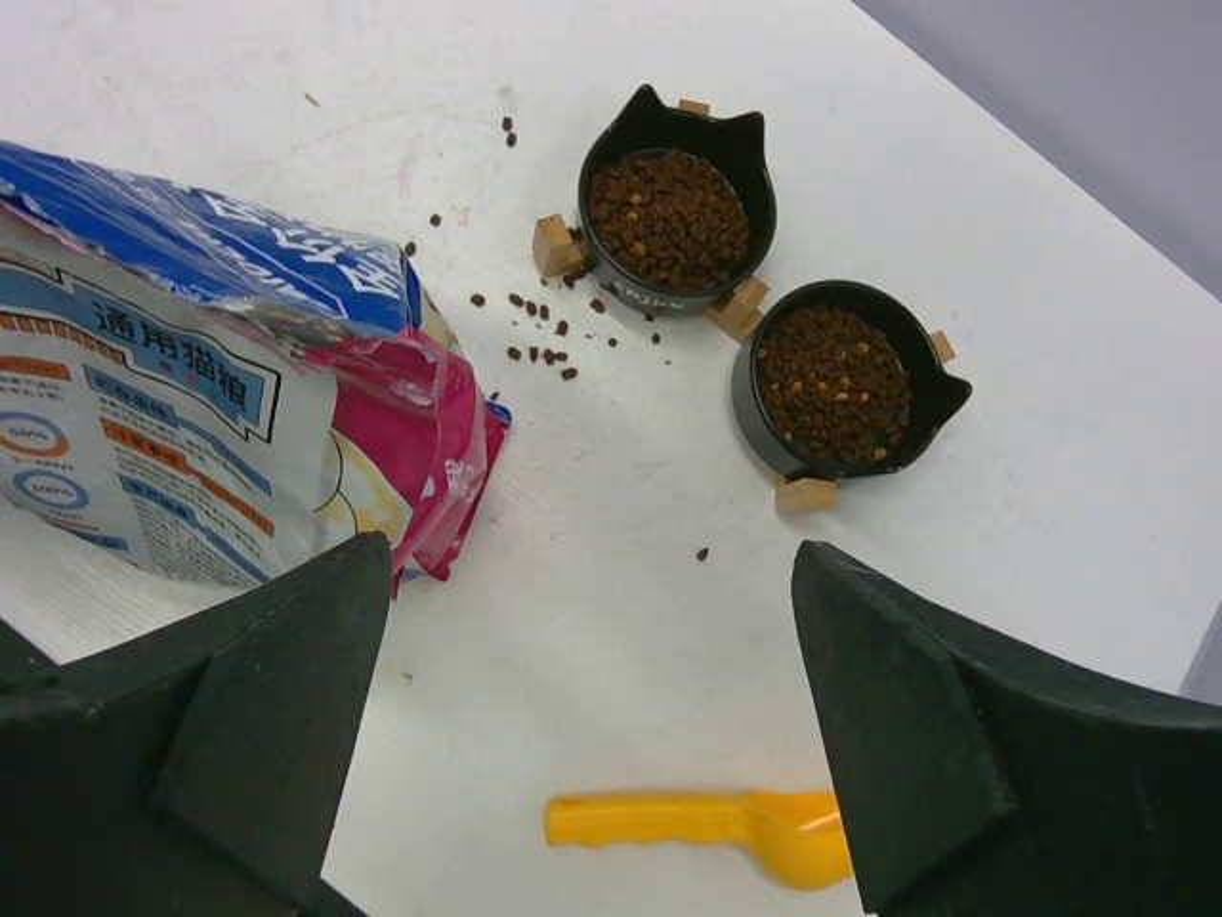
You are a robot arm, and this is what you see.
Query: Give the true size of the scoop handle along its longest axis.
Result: 10.9 cm.
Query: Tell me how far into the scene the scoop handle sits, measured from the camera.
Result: 40.7 cm.
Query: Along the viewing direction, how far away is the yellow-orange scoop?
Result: 39.4 cm.
